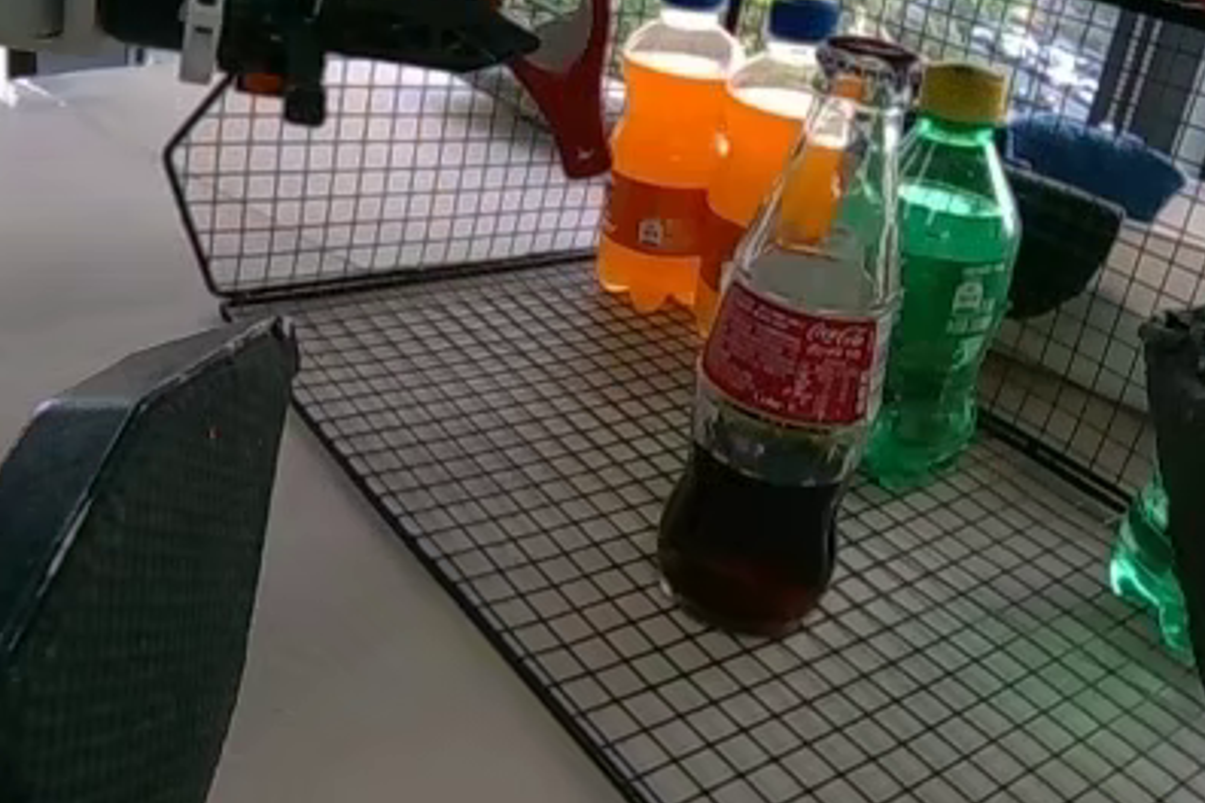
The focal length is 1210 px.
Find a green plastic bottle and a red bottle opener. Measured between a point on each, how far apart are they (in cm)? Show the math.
Green plastic bottle: at (960, 211), depth ~ 41.1 cm
Red bottle opener: at (561, 74), depth ~ 42.9 cm
Difference across the image ~ 14.5 cm
Depth difference = 42.9 - 41.1 = 1.8 cm
Distance = sqrt(difference across the image**2 + depth difference**2) = sqrt(14.5**2 + 1.8**2) = 14.6 cm
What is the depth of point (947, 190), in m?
0.413
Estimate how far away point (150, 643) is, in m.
0.073
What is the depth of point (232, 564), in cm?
8.8
